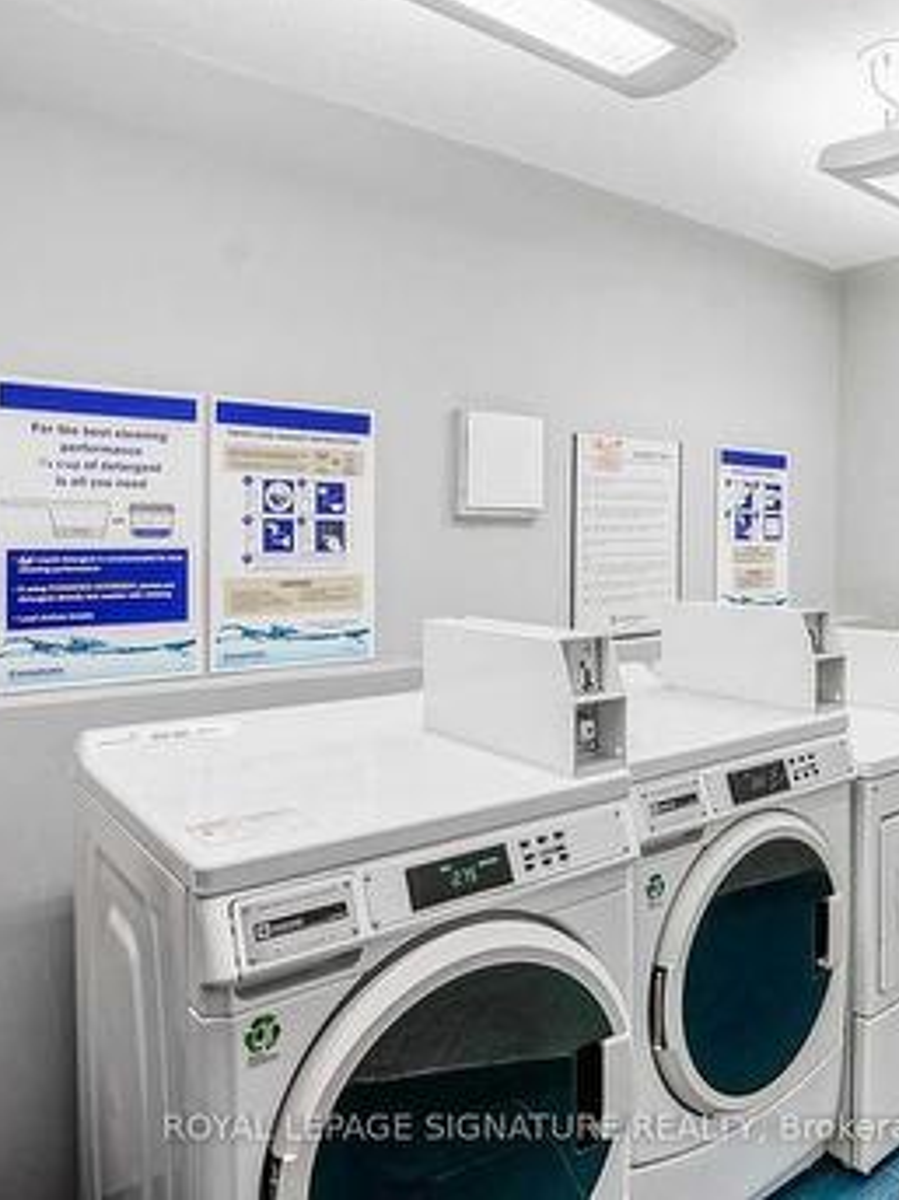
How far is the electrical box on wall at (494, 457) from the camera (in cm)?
267.8
